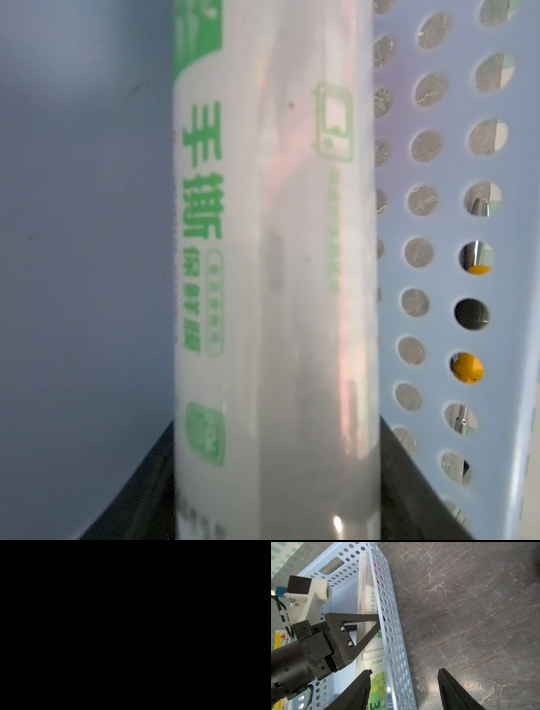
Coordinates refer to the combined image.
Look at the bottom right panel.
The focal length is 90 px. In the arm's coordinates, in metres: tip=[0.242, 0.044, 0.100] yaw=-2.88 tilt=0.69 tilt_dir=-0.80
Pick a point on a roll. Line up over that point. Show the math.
Roll: pixel (378, 683)
Going straight down, the gripper lands at: (422, 657)
Gap right in the picture ≈ -0.056 m
Gap up in the picture ≈ -0.028 m
Picture right, in the arm's axes = (cos(yaw), sin(yaw)) = (cos(-2.88), sin(-2.88)) = (-0.966, -0.259)
Picture up, in the arm's axes = (-sin(yaw), cos(yaw)) = (0.259, -0.966)
Move = gap right * picture right + gap up * picture up = -0.056 * (-0.966, -0.259) + (-0.028) * (0.259, -0.966) = (0.047, 0.042) m
Goal = tip + move = (0.242, 0.044) + (0.047, 0.042) = (0.289, 0.086) m
Distance to move = sqrt(0.047^2 + 0.042^2) = 0.063 m
Lined up before the move (within 0.02 m)? 0.063 >= 0.02, so no
